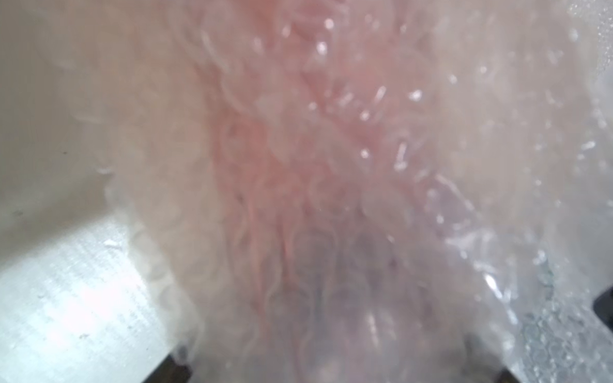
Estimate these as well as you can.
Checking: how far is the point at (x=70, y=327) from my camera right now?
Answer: About 127 millimeters from the camera.
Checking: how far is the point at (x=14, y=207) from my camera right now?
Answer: About 108 millimeters from the camera.
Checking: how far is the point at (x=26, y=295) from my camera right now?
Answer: About 117 millimeters from the camera.
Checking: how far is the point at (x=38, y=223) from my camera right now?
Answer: About 112 millimeters from the camera.
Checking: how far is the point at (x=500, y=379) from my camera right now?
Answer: About 76 millimeters from the camera.
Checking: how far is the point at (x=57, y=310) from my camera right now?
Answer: About 123 millimeters from the camera.
